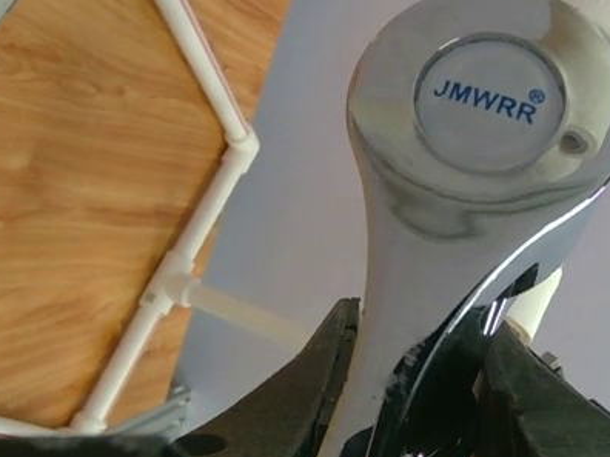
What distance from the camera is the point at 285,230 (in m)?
0.922

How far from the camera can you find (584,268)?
2.601 feet

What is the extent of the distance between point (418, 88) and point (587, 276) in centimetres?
76.3

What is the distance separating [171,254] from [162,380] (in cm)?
20.5

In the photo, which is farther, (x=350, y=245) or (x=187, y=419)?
(x=187, y=419)

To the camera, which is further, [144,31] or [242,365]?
[242,365]

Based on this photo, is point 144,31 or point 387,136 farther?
point 144,31

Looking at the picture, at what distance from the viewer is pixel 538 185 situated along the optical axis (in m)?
0.104

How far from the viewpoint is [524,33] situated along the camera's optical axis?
0.109 m

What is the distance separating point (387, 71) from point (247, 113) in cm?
75.8

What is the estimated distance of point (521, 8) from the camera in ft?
0.363

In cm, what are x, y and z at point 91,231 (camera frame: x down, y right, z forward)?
(0.3, -19.2, 65.8)

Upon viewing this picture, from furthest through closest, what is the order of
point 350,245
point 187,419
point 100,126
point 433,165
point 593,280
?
point 187,419 > point 350,245 > point 593,280 > point 100,126 > point 433,165

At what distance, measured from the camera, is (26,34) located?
51.3cm

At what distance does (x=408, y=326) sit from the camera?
10.5 centimetres

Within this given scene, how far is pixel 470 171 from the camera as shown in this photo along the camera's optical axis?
0.348 feet

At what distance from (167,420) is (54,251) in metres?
0.400

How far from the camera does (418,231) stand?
0.109m

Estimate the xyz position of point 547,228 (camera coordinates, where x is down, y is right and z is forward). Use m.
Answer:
(0.000, 0.039, 0.103)

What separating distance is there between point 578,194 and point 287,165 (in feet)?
2.703

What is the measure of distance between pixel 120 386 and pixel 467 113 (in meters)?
0.706

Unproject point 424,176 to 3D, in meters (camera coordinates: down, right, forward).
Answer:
(-0.009, 0.020, 0.107)

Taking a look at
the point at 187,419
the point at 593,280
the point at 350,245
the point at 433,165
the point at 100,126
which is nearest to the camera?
the point at 433,165
